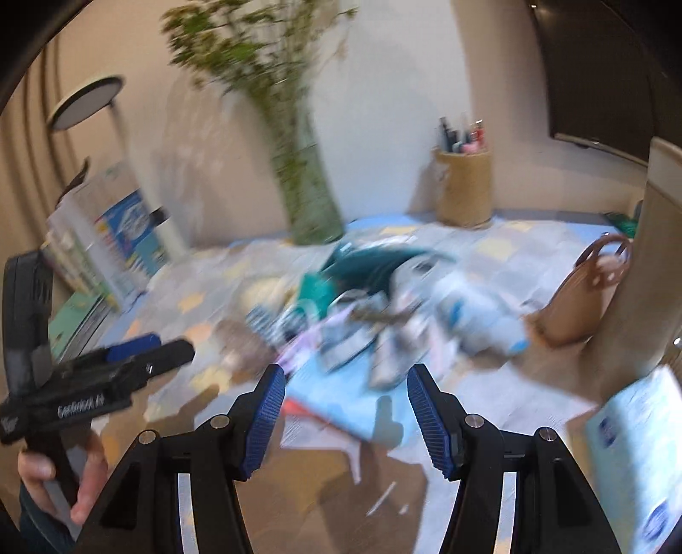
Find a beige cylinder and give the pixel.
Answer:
[657, 256]

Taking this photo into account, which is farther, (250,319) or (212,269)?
(212,269)

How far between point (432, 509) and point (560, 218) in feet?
1.64

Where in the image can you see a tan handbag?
(584, 294)

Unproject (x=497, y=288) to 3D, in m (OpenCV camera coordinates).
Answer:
(0.165, -0.014, 0.249)

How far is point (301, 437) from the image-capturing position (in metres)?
0.18

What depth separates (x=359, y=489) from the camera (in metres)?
0.14

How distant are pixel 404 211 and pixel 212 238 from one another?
0.42m

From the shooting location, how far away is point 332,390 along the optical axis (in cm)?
16.4

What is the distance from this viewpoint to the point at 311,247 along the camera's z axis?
1.306 feet

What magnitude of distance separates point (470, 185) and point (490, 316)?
8.81 inches

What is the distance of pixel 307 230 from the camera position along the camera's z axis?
415 mm

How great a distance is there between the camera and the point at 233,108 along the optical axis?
1.104 feet

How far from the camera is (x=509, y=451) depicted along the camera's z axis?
61 millimetres

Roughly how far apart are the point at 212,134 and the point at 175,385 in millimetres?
430

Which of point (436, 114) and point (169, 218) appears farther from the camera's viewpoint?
point (169, 218)

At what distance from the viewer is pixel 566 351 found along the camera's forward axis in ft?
0.56

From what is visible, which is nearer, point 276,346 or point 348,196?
point 276,346

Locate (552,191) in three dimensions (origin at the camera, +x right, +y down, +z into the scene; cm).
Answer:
(39.4, -20.9, 34.6)
